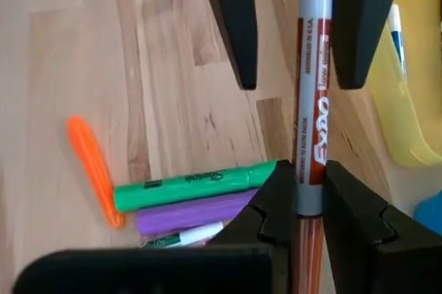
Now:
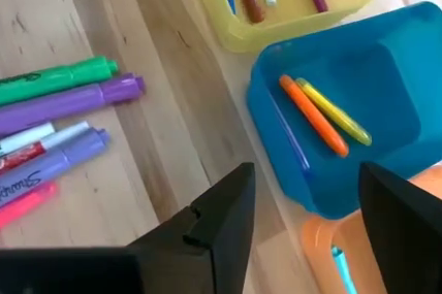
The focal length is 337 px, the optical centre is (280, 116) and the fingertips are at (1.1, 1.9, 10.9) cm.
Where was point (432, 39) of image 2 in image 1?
out of view
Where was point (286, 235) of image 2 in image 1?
out of view
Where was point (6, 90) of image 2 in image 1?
[194, 186]
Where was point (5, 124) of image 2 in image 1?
[188, 218]
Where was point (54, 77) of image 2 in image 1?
[233, 179]
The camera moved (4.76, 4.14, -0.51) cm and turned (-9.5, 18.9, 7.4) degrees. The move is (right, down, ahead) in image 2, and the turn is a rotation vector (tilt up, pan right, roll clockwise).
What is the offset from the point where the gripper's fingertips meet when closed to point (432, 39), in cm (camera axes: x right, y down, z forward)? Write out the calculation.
In image 1: out of view, so can't triangulate
Estimated depth ≈ 30.7 cm
Right of the camera ≈ 14.0 cm
Down from the camera ≈ -7.1 cm
Offset = (right, down, depth) − fingertips = (14.0, -7.1, 30.7) − (1.1, 1.9, 10.9) = (12.9, -9.0, 19.8) cm
Between the fingers? no
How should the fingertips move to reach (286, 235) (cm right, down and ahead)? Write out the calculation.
In image 1: out of view, so can't triangulate
Estimated depth ≈ 27.6 cm
Right of the camera = (x − centre x) × depth / focal length = (286 − 280) × 27.6 / 337 = 0.5 cm
Down from the camera = (y − centre y) × depth / focal length = (235 − 116) × 27.6 / 337 = 9.7 cm
Offset = (right, down, depth) − fingertips = (0.5, 9.7, 27.6) − (1.1, 1.9, 10.9) = (-0.6, 7.8, 16.7) cm
Between the fingers? no
